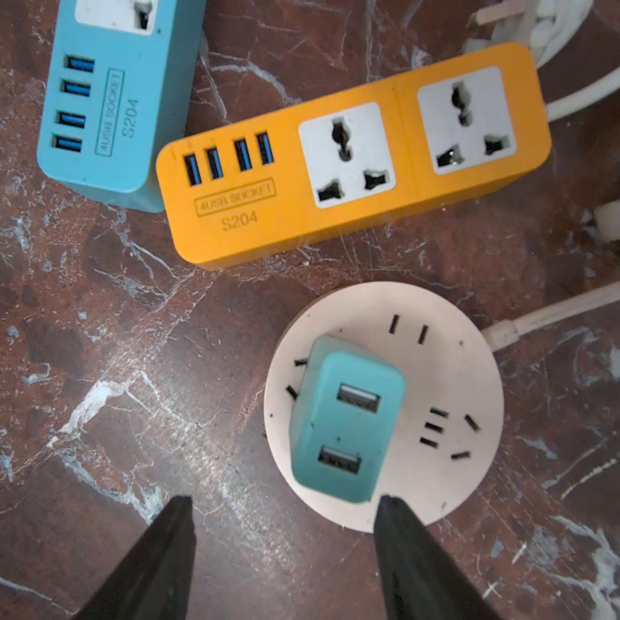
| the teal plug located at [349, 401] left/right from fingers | 0.7 in to the right |
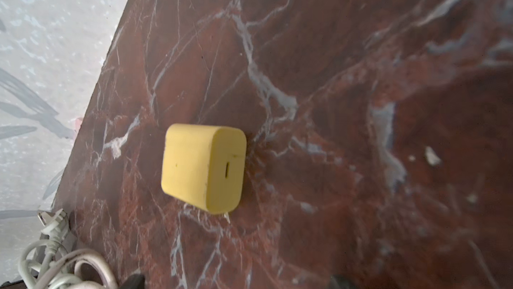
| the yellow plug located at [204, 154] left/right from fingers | 0.7 in to the left |
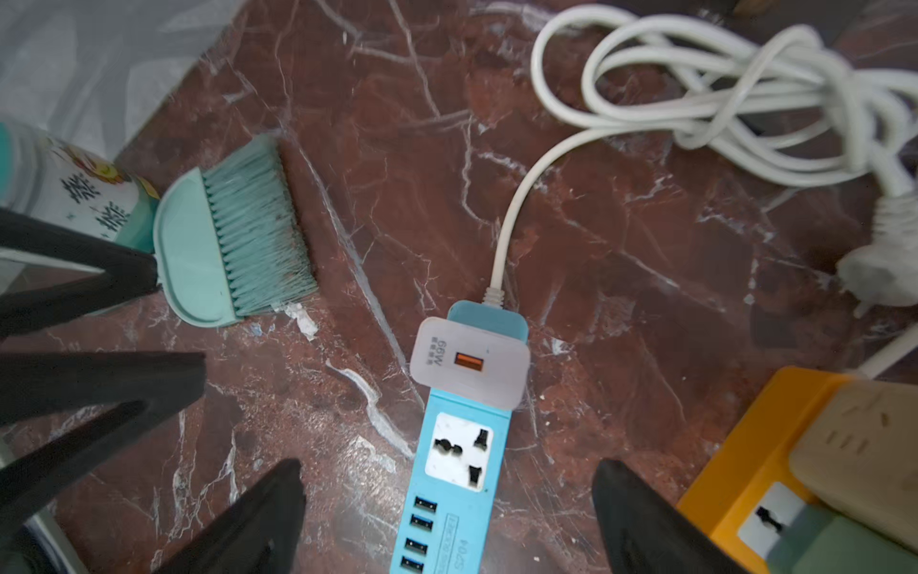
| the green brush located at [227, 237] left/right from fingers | 6.7 in to the left |
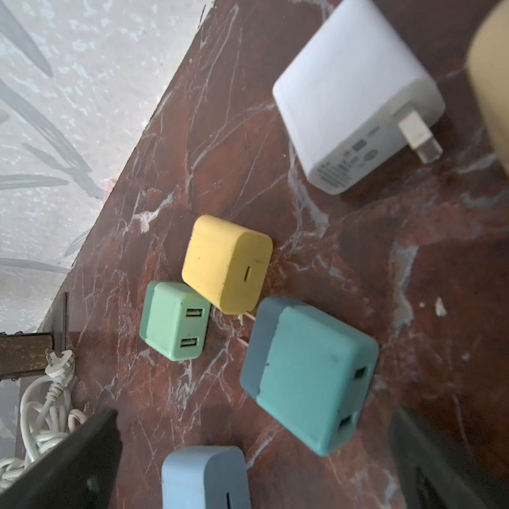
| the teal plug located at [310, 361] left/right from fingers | 0.8 in to the right |
